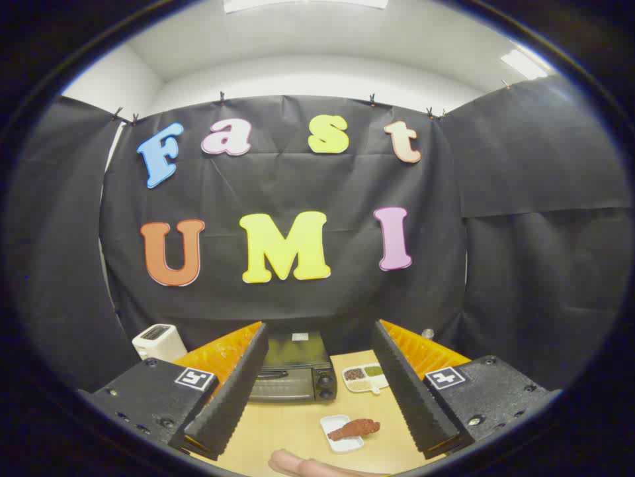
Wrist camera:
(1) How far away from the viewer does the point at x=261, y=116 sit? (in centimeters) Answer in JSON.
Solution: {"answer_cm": 88.2}
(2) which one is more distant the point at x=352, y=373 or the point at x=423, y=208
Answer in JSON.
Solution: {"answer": "point at x=423, y=208"}
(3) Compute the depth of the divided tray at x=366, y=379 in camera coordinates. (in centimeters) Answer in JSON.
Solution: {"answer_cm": 58.4}
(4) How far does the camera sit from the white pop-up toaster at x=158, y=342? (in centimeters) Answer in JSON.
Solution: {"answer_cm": 53.6}
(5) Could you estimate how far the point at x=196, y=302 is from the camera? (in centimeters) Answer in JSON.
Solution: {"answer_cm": 80.0}
